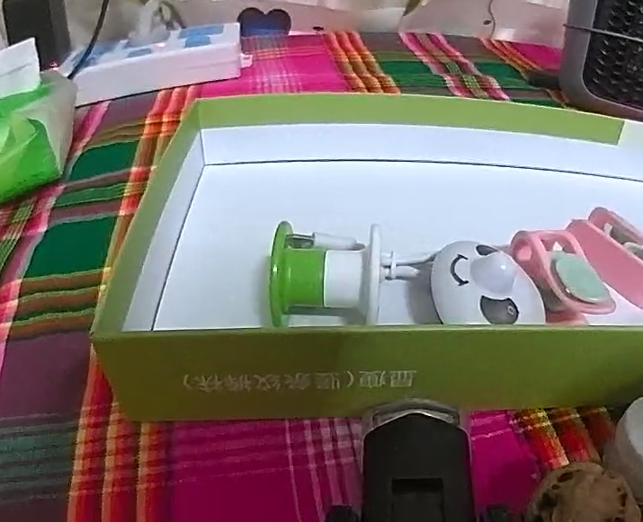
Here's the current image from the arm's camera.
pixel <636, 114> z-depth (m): 0.32
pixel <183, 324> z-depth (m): 0.18
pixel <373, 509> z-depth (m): 0.11
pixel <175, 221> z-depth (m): 0.21
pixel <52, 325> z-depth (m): 0.18
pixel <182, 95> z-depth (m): 0.35
